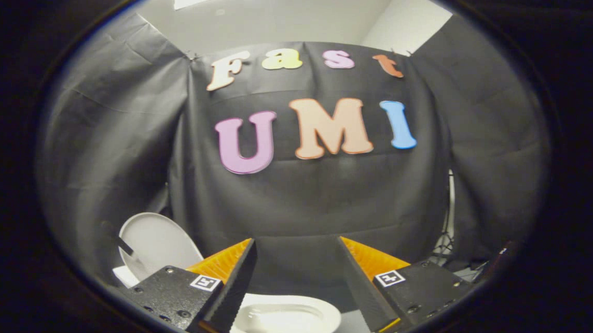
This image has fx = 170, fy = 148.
Estimate the distance that separates point (341, 168) and the black cloth wall located at (325, 202). A rough figure will do.
~16 centimetres

distance camera the black cloth wall located at (325, 202)
A rough figure will do.
~60 centimetres

How much is the distance from point (397, 145) to point (341, 87)? A rough figure will do.
~42 centimetres

Which one's nearer, point (397, 145) or point (282, 224)?
Point (282, 224)

Give me the depth of point (341, 168). A rough figure will do.
~63 centimetres

Please tell me the depth of point (277, 138) as seen from the camera. A rough figure will do.
~65 centimetres

If I'm looking through this camera, how far away is point (262, 184)? A rough figure will do.
~60 centimetres

